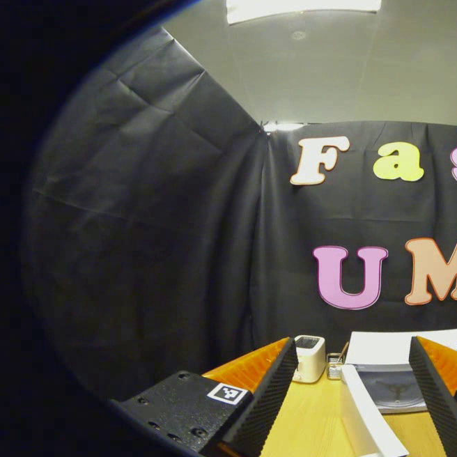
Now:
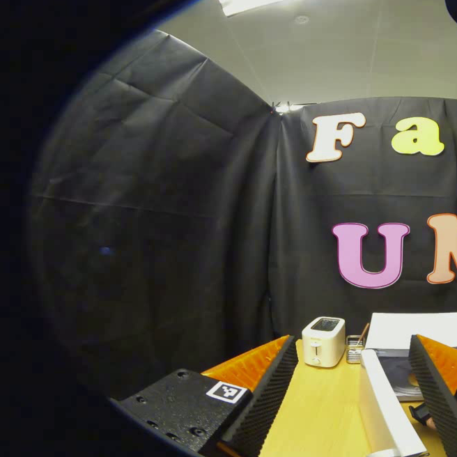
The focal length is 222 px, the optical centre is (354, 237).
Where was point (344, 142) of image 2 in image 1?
[328, 166]
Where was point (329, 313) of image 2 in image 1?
[308, 332]
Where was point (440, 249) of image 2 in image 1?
[418, 272]
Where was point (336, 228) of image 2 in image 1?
[316, 251]
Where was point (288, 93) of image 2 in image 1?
[278, 111]
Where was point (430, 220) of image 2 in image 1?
[408, 244]
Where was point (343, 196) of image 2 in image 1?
[324, 220]
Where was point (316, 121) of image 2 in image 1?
[302, 143]
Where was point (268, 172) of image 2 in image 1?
[253, 192]
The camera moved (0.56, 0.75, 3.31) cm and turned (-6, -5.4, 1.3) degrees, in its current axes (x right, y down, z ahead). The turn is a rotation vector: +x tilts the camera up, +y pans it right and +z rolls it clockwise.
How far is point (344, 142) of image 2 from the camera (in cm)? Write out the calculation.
In image 1: (328, 166)
Lens distortion: too large to triangulate
Estimated depth ≈ 94.5 cm
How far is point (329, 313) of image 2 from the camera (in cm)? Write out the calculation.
In image 1: (308, 332)
Lens distortion: too large to triangulate
Estimated depth ≈ 89.2 cm
